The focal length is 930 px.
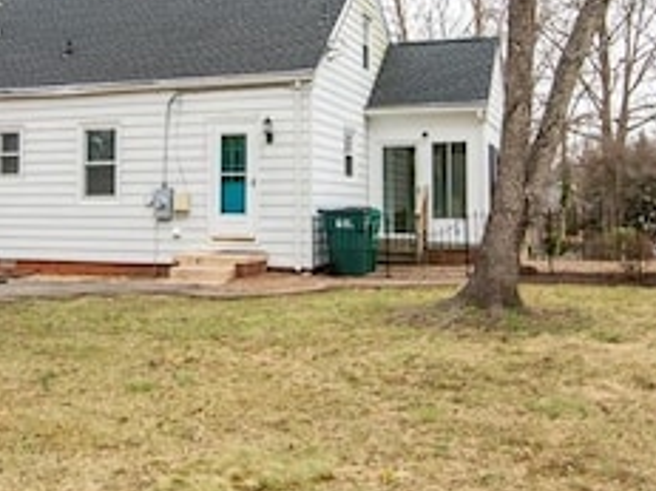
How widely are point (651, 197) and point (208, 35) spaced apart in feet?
72.2

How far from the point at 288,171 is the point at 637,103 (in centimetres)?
2357

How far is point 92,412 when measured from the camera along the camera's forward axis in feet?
18.2

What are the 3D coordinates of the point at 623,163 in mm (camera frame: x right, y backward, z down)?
(9795, -32035, -2863)

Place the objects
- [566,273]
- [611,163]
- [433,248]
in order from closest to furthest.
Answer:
1. [566,273]
2. [433,248]
3. [611,163]

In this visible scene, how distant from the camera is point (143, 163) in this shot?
49.8 ft

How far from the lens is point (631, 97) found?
3353 cm

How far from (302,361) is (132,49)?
33.5 feet

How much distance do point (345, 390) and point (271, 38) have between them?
32.6ft

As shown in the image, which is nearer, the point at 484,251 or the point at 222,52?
the point at 484,251

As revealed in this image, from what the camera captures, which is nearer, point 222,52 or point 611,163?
point 222,52

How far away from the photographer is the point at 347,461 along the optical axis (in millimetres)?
4713

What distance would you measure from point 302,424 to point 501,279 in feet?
14.1

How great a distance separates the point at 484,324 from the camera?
8.84 meters

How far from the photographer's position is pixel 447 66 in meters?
17.8

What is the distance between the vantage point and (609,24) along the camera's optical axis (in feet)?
102

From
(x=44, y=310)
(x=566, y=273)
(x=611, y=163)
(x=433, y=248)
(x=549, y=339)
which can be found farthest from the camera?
(x=611, y=163)

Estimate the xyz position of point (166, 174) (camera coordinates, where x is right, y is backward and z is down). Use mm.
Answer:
(-2684, -15057, -1184)

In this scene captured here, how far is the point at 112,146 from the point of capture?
50.7ft

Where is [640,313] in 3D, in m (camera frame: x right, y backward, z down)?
(3.18, -10.03, 0.66)

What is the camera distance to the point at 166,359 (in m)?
7.28

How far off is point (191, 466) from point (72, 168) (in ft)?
39.1

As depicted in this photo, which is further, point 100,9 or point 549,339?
point 100,9
